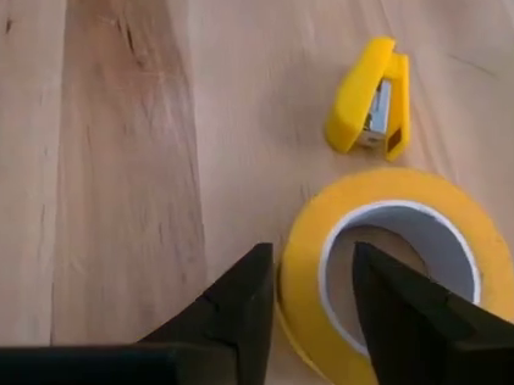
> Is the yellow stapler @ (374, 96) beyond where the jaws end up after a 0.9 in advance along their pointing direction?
Yes.
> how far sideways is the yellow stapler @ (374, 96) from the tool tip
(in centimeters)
2.0 cm right, more or less.
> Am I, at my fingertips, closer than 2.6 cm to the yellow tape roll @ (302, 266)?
Yes.
